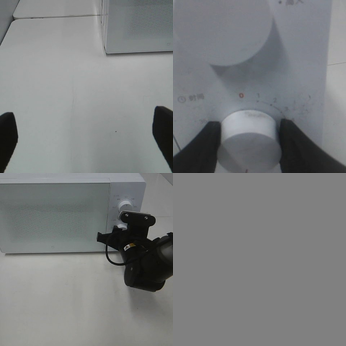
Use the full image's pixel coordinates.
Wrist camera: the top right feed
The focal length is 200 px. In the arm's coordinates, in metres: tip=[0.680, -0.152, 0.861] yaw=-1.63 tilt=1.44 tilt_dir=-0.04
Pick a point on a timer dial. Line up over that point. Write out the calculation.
Timer dial: pixel (221, 25)
Spot straight below the gripper: (248, 135)
Error right in the picture ≈ -0.002 m
Error up in the picture ≈ -0.014 m (measured parallel to the ground, though from here the point appears above the landing spot)
Picture right, in the arm's axes = (cos(yaw), sin(yaw)) = (cos(-1.63), sin(-1.63)) = (-0.059, -0.998)
Picture up, in the arm's axes = (-sin(yaw), cos(yaw)) = (0.998, -0.059)
Move = error right × picture right + error up × picture up = -0.002 × (-0.059, -0.998) + (-0.014) × (0.998, -0.059) = (-0.014, 0.003) m
Target = tip + move = (0.680, -0.152) + (-0.014, 0.003) = (0.666, -0.149) m
Distance to move = √((-0.014)² + 0.003²) = 0.014 m
Lined up already (within 0.02 m)? 0.014 < 0.02, so yes
